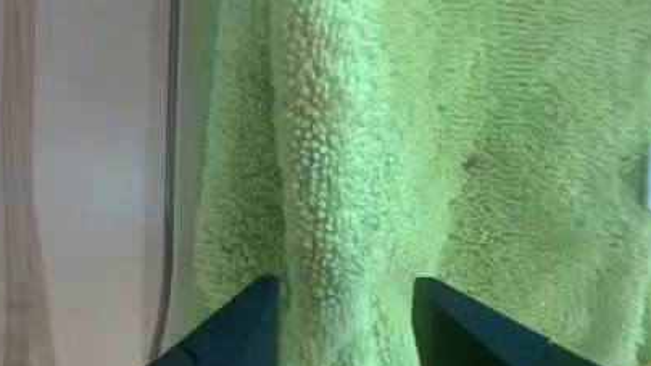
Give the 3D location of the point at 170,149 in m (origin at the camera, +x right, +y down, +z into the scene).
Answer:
(-0.063, -0.013, 0.210)

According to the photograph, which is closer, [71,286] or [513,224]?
[513,224]

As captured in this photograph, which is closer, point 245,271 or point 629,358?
point 245,271

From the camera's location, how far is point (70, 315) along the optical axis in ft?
0.675

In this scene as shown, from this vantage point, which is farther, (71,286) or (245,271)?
(71,286)

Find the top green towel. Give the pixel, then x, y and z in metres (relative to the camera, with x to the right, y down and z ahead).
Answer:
[474, 131], at (0.043, -0.015, 0.154)

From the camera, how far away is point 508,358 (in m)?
0.070

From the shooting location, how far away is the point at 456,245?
0.510 ft

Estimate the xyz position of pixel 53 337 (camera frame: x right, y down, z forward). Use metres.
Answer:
(-0.110, 0.063, 0.205)

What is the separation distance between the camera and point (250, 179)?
0.414 ft

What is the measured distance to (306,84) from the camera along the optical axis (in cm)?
11.0

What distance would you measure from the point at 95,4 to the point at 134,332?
13.2cm

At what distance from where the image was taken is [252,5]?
120 millimetres

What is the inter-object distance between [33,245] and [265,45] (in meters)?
0.144

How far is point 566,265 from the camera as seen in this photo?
15.8 centimetres

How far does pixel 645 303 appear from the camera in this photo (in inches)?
6.31

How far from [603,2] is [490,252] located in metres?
0.076

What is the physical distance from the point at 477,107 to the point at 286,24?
0.069m
